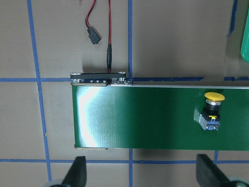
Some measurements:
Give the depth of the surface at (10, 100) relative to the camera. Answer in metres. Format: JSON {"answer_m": 0.487}
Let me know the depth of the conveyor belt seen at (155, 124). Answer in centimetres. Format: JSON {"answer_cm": 41.3}
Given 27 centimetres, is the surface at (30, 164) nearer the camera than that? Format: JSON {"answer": false}
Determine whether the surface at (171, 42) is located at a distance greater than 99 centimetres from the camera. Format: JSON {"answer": false}
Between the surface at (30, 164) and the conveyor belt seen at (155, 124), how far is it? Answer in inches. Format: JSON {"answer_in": 15.5}
